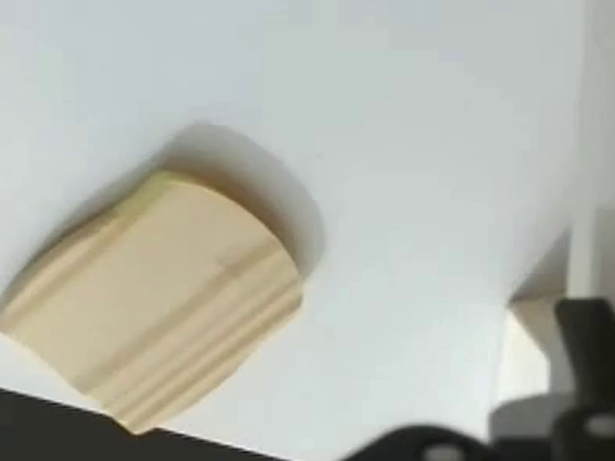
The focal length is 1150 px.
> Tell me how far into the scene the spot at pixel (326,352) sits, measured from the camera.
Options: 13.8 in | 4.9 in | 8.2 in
13.8 in
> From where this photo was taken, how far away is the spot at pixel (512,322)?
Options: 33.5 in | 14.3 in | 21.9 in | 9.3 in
14.3 in
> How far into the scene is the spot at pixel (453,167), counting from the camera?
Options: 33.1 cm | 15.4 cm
33.1 cm
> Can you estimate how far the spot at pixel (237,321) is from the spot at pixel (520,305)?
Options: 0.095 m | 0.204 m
0.095 m
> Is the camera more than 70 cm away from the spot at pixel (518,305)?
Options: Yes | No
No
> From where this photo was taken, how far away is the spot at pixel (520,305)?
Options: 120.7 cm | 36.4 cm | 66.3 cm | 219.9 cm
36.4 cm
